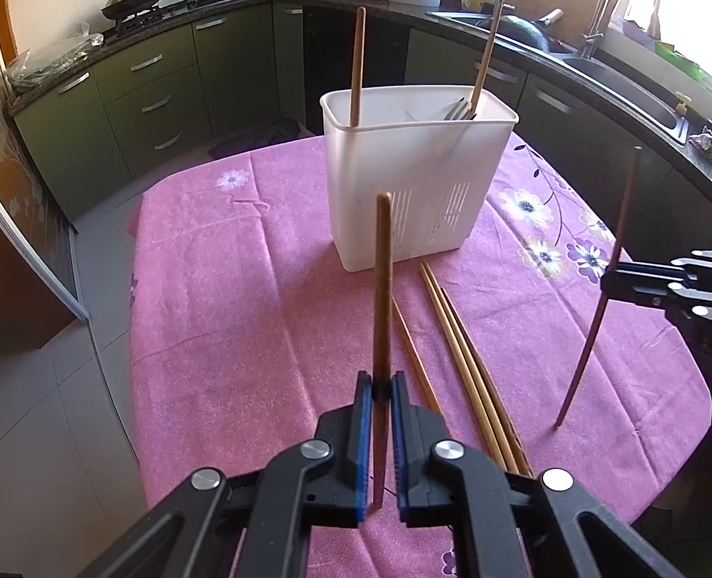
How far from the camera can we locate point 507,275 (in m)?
0.33

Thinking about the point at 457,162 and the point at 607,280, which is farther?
the point at 457,162

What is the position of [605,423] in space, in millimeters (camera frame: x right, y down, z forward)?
(227, 123, 241)

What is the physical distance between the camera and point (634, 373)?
0.27m

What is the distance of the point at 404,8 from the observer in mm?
847

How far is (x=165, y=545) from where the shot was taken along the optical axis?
46 millimetres

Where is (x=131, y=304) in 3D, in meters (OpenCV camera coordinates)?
(-0.231, 0.014, 0.304)

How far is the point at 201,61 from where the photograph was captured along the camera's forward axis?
121.6 cm

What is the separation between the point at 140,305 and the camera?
0.993ft

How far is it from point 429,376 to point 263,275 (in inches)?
7.10

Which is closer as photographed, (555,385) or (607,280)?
(607,280)

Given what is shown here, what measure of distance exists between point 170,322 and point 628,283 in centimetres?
35.9

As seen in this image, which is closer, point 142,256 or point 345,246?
point 345,246

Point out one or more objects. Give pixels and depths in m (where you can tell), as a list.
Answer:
- brown chopstick [382,289]
- white utensil holder [411,182]: 0.249 m
- sink [607,73]: 0.724 m

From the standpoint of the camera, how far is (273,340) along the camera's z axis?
0.29m

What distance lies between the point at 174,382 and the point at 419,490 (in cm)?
26.4

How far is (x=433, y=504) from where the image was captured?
6.0cm

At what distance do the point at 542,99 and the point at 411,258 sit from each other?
651 mm
